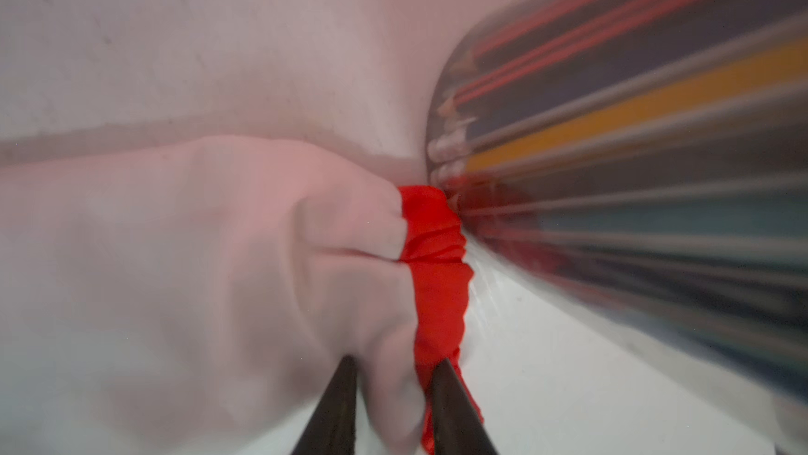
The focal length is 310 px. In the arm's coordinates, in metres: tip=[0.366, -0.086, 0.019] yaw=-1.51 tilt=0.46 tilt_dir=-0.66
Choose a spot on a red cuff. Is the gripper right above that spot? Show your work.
Red cuff: at (434, 242)
Spot straight below the gripper: (400, 371)
Offset right in the image ≈ 0.004 m
Offset up in the image ≈ 0.041 m
Image right, in the arm's axes = (cos(yaw), sin(yaw)) = (cos(-1.51), sin(-1.51)) = (0.061, -0.998)
Image up, in the arm's axes = (-sin(yaw), cos(yaw)) = (0.998, 0.061)
Move = offset right · image right + offset up · image up = 0.004 · (0.061, -0.998) + 0.041 · (0.998, 0.061) = (0.041, -0.001) m
New position = tip + move = (0.366, -0.086) + (0.041, -0.001) = (0.407, -0.087) m
Length of the move = √(0.041² + (-0.001)²) = 0.041 m
Lined up (within 0.02 m)? 0.041 ≥ 0.02, so no
